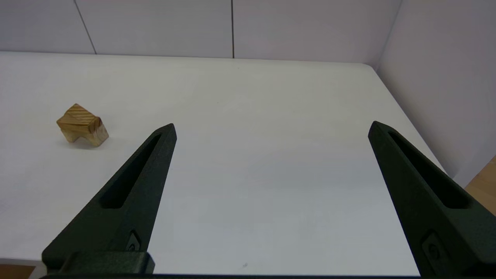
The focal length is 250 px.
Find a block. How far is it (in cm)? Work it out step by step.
Pixel: (80, 124)
Endpoints: (66, 111), (99, 145)
Size in the image = sqrt((99 - 66)^2 + (145 - 111)^2) = 47 px
Real size: about 7.5 cm
Distance from the camera = focal length * real size / size in the image = 250 * 7.5 / 47 = 39.9 cm
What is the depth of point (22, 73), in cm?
64.3
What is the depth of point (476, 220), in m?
0.071
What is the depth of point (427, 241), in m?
0.079
